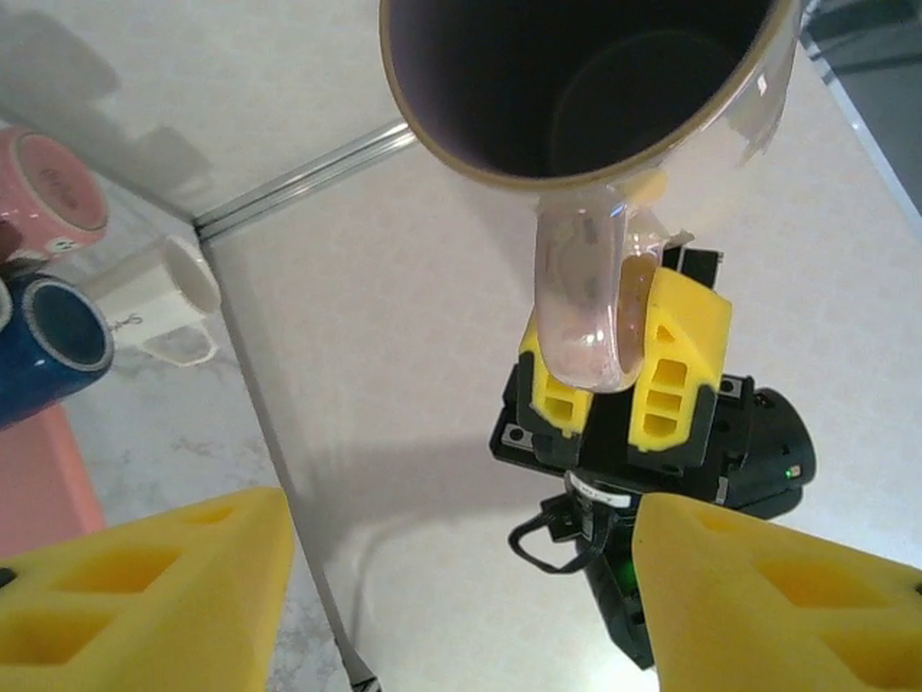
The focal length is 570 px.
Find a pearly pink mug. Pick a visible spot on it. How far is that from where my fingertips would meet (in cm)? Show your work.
Where the fingertips would meet: at (464, 519), depth ~ 9.5 cm
Pearly pink mug: at (52, 202), depth ~ 37.0 cm
Forward = object depth - fingertip depth = 37.0 - 9.5 = 27.5 cm
Right of the fingertips ~ -27.0 cm
Down from the fingertips ~ -12.3 cm
Straight-line distance = sqrt(forward**2 + right**2 + down**2) = sqrt(27.5**2 + (-27.0)**2 + (-12.3)**2) = 40.5 cm
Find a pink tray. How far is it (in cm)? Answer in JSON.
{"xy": [49, 505], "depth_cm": 40.9}
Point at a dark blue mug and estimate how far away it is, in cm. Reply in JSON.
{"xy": [55, 338], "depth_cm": 36.6}
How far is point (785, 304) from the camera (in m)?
0.78
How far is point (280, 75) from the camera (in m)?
0.68
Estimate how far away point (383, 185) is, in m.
0.88
